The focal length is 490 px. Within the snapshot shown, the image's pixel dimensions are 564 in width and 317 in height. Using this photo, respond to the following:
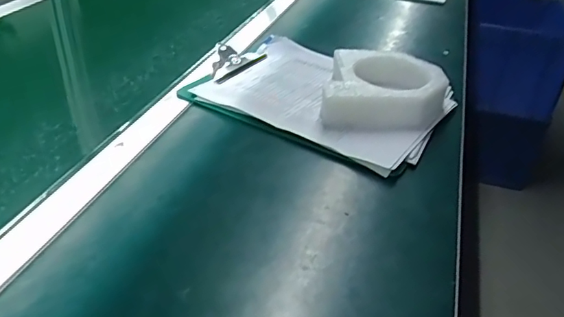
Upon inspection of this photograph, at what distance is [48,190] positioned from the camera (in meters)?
0.501

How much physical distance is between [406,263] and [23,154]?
42.1 centimetres

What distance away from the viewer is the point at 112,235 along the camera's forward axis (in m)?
0.450

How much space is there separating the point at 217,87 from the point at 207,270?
31.2cm

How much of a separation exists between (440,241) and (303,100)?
10.95 inches

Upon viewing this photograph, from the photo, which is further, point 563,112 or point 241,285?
point 563,112

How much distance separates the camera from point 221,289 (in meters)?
0.410

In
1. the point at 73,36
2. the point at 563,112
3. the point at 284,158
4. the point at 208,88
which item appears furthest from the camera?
the point at 563,112

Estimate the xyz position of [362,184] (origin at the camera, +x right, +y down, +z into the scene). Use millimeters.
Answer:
(87, 28, 531)

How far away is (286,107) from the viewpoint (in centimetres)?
65.1

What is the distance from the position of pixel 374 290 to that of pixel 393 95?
26.7cm

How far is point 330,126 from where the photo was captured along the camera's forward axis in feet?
1.975

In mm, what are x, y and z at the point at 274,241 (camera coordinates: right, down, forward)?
(-7, 77, 459)

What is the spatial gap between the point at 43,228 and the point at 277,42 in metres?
0.473

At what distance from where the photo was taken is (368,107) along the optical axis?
1.916 ft

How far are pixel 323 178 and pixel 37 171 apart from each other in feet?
0.999

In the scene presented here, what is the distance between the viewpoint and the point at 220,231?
0.467m

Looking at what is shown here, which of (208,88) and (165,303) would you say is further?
(208,88)

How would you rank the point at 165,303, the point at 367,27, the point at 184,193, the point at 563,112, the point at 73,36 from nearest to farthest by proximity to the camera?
the point at 165,303 → the point at 184,193 → the point at 367,27 → the point at 73,36 → the point at 563,112

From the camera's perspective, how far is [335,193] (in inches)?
20.40

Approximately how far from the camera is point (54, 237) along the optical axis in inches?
17.39

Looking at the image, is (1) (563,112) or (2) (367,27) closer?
(2) (367,27)

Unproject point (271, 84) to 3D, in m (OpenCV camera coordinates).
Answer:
(-0.015, -0.104, 0.699)
